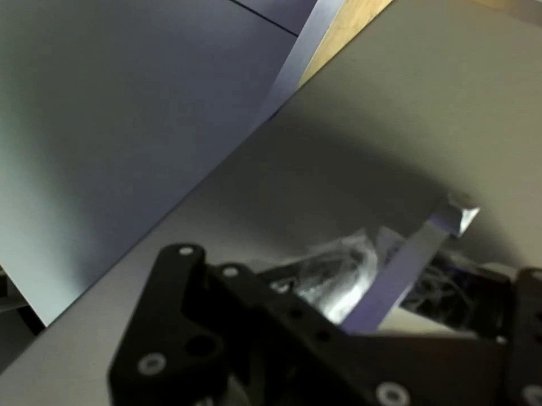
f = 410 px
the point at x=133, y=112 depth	49 centimeters
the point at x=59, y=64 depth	54 centimeters
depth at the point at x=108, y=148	51 centimeters
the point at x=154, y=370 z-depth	8 centimeters
